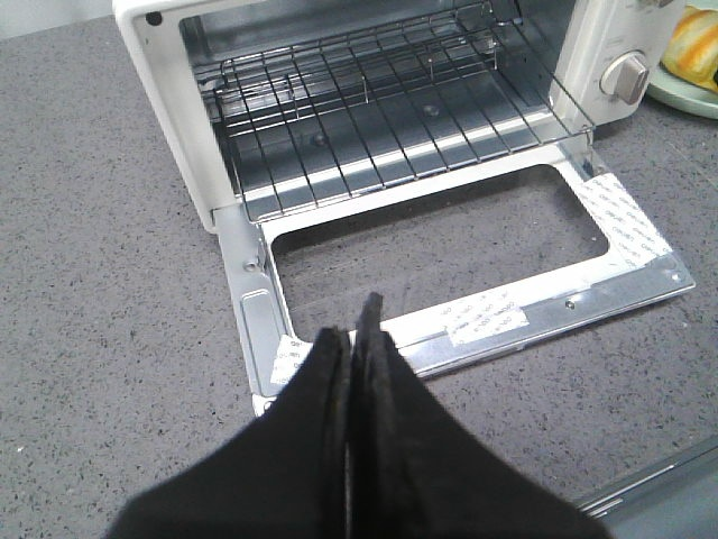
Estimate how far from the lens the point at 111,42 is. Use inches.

24

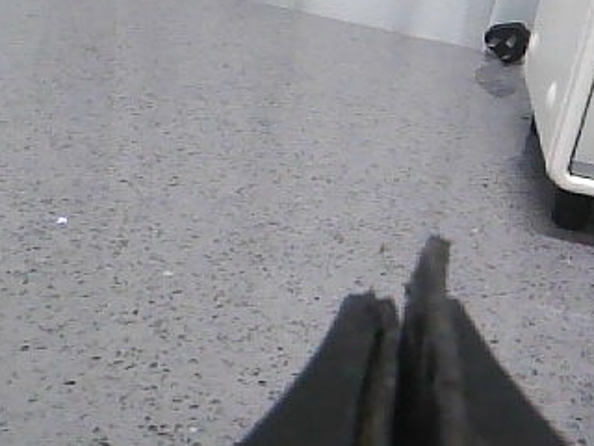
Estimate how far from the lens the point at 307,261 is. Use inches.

14

